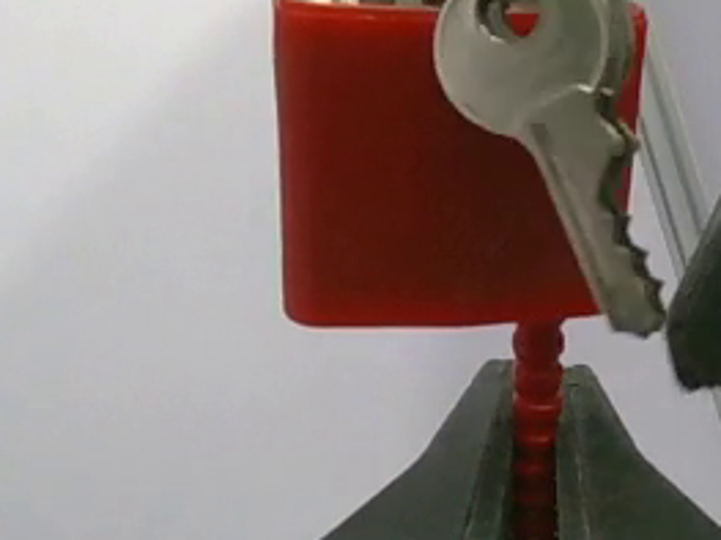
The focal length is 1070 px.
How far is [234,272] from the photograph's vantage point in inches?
28.47

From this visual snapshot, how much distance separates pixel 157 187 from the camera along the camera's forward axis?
0.718 m

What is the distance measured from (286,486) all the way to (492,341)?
0.181 meters

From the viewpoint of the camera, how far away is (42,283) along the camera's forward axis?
682 mm

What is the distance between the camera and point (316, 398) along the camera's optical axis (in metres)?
0.725

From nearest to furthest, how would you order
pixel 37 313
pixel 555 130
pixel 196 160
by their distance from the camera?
1. pixel 555 130
2. pixel 37 313
3. pixel 196 160

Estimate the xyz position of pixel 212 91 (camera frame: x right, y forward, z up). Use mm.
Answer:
(-96, 744, 120)

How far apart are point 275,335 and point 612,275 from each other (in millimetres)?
627

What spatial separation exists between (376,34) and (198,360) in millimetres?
618

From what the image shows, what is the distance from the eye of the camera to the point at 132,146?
0.718 metres

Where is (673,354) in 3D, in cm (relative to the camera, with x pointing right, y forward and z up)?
(4.6, 15.2, -1.3)

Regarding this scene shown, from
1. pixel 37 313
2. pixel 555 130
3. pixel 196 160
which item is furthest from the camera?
pixel 196 160

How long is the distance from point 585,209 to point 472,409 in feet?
0.100

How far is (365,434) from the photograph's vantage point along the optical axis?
73.2 centimetres

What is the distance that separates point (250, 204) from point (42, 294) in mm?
141

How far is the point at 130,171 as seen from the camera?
714 millimetres

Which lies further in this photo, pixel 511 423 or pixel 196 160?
pixel 196 160

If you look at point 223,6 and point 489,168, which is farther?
point 223,6

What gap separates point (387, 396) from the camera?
742 millimetres

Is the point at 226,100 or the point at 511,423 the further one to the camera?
the point at 226,100

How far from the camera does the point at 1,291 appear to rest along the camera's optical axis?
26.51 inches

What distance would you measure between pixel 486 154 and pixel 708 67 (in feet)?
2.437

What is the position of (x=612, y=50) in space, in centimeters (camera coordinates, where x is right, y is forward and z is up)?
(2.3, 9.4, 2.0)
